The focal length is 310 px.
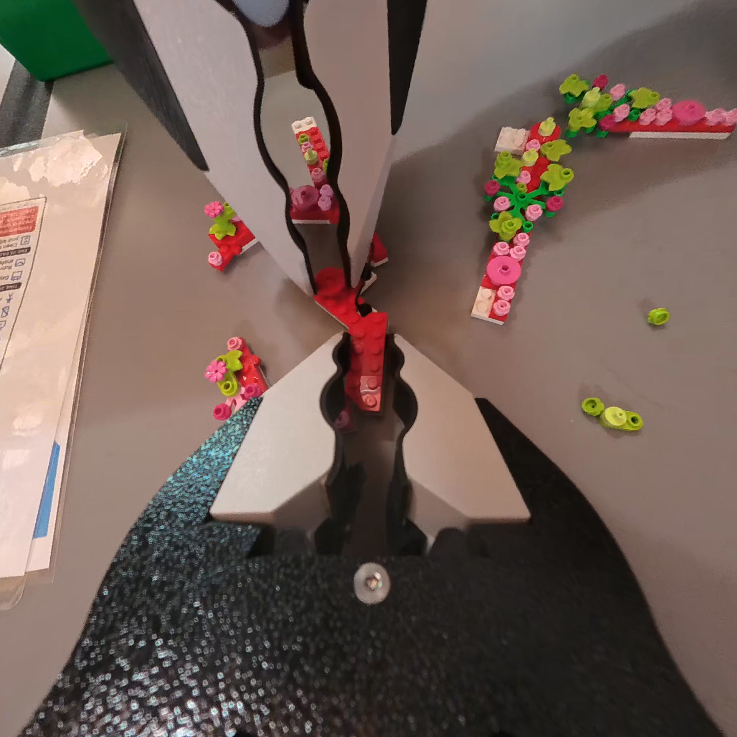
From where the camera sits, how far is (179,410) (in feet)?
0.517

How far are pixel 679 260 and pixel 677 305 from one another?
0.086 ft

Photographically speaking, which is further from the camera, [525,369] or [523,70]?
[523,70]

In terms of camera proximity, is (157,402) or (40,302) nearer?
(157,402)

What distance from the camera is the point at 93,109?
9.71 inches

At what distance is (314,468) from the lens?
73mm

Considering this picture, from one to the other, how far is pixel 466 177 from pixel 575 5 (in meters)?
0.177

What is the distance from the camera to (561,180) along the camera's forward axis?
0.157 meters

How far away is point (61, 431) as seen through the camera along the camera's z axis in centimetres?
16.1

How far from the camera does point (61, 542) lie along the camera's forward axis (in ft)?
0.469

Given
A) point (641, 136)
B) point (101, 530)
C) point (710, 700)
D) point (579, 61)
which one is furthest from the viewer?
point (579, 61)

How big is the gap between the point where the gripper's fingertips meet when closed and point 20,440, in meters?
0.189

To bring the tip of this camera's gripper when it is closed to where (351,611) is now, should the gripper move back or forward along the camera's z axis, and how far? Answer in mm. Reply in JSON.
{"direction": "back", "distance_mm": 106}

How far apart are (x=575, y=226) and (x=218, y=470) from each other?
20.1 cm

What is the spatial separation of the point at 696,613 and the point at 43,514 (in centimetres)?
27.6

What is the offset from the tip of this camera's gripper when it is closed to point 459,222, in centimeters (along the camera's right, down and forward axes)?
(5.1, -6.8, 2.4)

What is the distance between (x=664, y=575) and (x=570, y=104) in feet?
0.840

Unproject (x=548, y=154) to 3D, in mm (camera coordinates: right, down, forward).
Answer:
(100, -118, 171)

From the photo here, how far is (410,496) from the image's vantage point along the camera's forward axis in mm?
72

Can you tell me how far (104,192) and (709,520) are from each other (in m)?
0.372

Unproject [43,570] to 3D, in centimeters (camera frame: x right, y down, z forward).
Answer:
(-14.7, 9.1, 14.0)

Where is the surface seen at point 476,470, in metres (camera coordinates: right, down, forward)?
(0.026, 0.024, 0.073)

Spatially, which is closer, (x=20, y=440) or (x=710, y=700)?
(x=710, y=700)

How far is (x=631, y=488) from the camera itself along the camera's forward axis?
0.125 m

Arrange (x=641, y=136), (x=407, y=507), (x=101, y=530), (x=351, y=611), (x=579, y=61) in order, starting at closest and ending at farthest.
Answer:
(x=351, y=611), (x=407, y=507), (x=101, y=530), (x=641, y=136), (x=579, y=61)

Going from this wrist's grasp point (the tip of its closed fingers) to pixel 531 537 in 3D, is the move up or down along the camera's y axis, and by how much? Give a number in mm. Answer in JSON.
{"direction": "down", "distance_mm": 48}

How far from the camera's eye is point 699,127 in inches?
6.70
